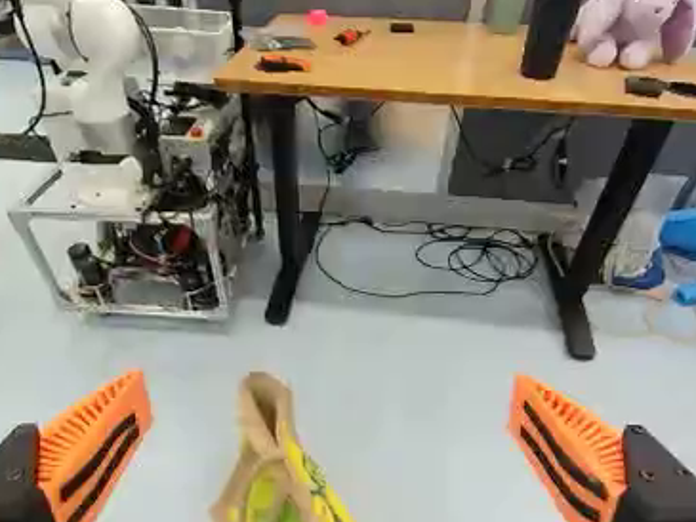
Prompt: What's the distance to the point at (660, 86) from the camera position?
Response: ~3.0 ft.

Prompt: Between the point at (492, 231) and the point at (590, 246), which is at greater depth?
Response: The point at (492, 231).

Prompt: Depth-wise, the wheeled cart at (121, 303) or the wooden table at (426, 82): which comes first?
Response: The wooden table.

Prompt: If you measured straight from the wooden table at (426, 82) to the wheeled cart at (121, 303) with a ruler, what would you get?
Response: ~3.4 ft.

Prompt: The point at (672, 353) to the point at (660, 86), how far?
Response: ~2.6 ft.

